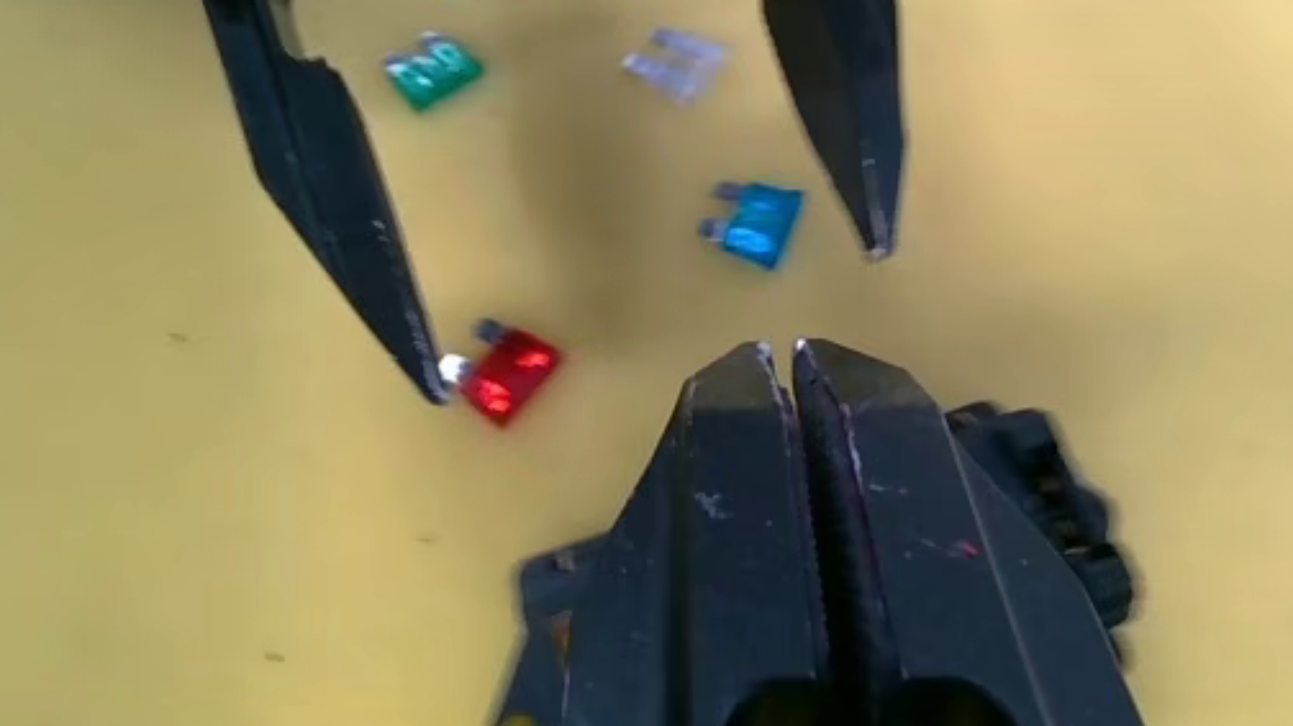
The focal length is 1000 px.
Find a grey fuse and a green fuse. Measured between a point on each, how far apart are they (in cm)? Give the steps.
Grey fuse: pixel (673, 65), depth ≈ 23.6 cm
Green fuse: pixel (429, 70), depth ≈ 22.7 cm
Gap across the image ≈ 5.5 cm
Depth gap = 23.6 - 22.7 = 0.9 cm
Distance = √(gap across the image² + depth gap²) = √(5.5² + 0.9²) = 5.6 cm
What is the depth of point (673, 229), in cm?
21.5
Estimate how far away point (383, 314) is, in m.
0.148
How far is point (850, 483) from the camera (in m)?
0.071
